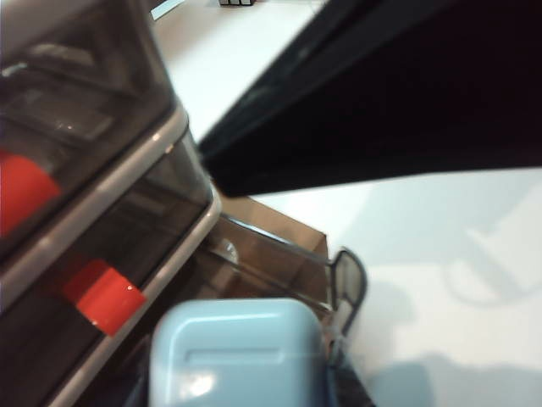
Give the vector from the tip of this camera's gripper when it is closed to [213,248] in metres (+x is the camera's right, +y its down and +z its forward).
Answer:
(-0.023, -0.016, 0.099)

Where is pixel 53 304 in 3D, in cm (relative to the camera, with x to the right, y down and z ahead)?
(-7.2, 3.2, 12.4)

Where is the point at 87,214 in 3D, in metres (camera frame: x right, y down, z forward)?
(-0.057, 0.003, 0.116)

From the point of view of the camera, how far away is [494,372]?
0.242 meters

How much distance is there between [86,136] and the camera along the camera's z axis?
11.1cm

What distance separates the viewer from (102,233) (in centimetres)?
12.9

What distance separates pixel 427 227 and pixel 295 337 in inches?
10.25

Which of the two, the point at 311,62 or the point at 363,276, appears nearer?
the point at 311,62

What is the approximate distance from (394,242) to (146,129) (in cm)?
23.6

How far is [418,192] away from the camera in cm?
34.1

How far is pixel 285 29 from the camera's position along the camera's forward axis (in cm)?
55.8

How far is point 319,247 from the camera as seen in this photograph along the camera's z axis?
21.3 centimetres

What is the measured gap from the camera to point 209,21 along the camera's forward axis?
60.2cm

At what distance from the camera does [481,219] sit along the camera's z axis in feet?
1.035

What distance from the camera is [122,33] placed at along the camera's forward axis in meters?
0.109

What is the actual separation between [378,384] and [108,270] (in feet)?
0.626

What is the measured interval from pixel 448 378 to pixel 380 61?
238 mm

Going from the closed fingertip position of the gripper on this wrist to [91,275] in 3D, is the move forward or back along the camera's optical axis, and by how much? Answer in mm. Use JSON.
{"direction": "forward", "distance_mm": 35}

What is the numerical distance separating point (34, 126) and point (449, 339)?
0.860 feet

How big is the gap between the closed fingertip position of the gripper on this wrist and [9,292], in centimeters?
6.5

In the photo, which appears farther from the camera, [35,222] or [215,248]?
[215,248]

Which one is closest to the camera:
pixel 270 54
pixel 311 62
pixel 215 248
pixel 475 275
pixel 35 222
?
pixel 311 62

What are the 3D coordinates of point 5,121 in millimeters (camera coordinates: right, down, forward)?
(-65, -20, 92)

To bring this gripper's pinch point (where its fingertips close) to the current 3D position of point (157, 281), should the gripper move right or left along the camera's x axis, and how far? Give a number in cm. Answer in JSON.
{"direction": "left", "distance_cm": 3.7}

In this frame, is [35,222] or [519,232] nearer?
[35,222]

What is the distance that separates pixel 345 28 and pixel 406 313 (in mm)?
246

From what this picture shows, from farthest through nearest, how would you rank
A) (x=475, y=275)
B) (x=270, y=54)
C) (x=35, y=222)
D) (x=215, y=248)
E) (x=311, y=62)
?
(x=270, y=54)
(x=475, y=275)
(x=215, y=248)
(x=35, y=222)
(x=311, y=62)
